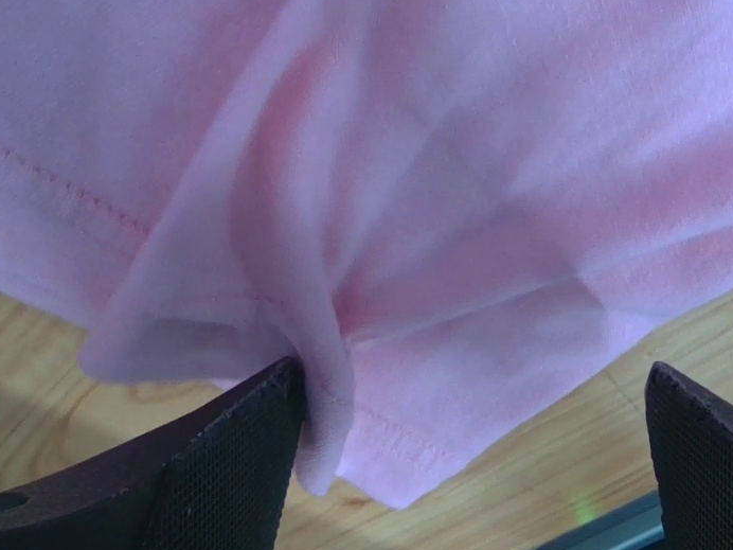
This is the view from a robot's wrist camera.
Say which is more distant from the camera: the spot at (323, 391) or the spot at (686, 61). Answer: The spot at (323, 391).
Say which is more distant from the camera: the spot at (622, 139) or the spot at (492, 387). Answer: The spot at (492, 387).
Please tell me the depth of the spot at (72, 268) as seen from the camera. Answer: Roughly 13.6 centimetres.
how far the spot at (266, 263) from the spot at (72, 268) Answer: Roughly 3.5 centimetres.
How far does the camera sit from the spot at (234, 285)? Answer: Roughly 14.0 centimetres.
